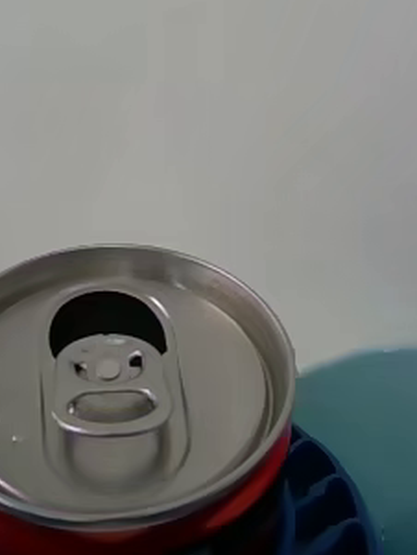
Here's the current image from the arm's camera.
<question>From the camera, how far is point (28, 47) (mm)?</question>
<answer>approximately 541 mm</answer>
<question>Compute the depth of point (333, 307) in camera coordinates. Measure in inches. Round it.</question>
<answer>approximately 18 in</answer>
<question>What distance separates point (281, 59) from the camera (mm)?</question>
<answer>approximately 380 mm</answer>
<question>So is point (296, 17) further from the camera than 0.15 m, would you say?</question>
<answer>yep</answer>
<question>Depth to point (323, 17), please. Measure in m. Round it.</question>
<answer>approximately 0.35 m</answer>
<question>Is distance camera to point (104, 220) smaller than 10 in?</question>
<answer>nope</answer>
